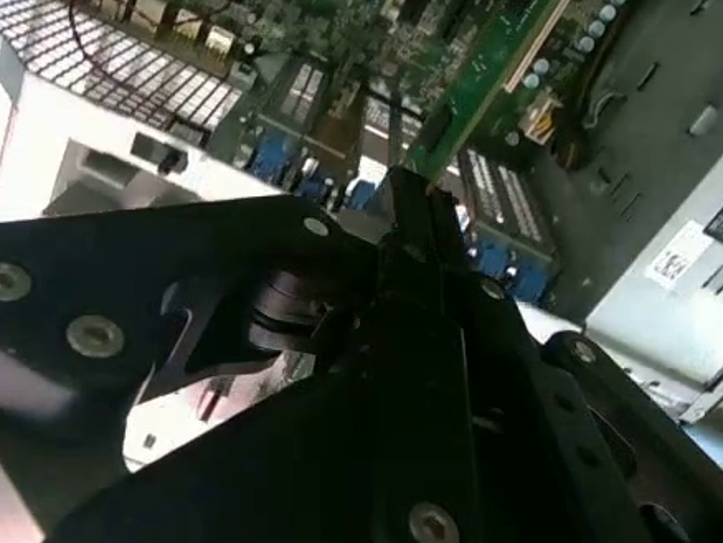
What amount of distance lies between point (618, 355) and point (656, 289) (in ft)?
0.102

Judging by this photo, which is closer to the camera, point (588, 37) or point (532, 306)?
point (532, 306)

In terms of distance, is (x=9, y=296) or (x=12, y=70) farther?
(x=12, y=70)

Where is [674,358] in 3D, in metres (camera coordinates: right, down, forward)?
(0.128, 0.036, 0.265)

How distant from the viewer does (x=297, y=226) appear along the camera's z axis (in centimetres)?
12.0

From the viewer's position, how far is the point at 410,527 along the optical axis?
0.065 metres

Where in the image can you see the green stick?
(515, 43)

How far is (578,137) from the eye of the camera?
1.007ft

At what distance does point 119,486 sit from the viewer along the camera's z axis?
64mm

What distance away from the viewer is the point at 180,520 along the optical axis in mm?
63

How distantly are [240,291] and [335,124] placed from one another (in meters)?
0.197

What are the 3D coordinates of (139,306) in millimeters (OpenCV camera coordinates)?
(-28, 4, 82)

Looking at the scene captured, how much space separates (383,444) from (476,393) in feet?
0.133

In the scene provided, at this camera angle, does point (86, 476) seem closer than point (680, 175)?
Yes

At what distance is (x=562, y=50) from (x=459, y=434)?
0.311 meters

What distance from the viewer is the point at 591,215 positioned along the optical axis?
288 mm

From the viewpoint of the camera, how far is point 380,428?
7.6 centimetres

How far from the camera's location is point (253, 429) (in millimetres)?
77
